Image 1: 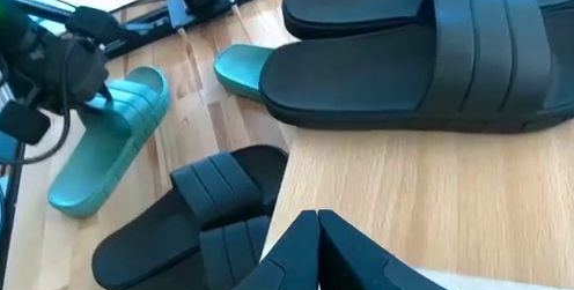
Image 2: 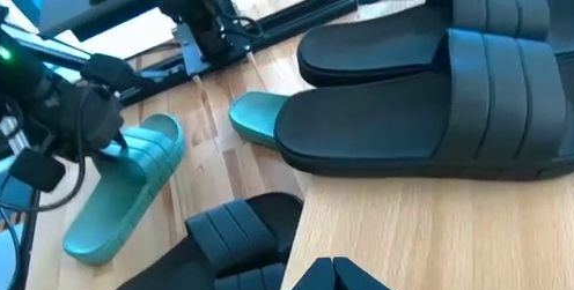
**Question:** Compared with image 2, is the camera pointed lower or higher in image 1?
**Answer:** lower

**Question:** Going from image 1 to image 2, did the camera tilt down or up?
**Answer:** up

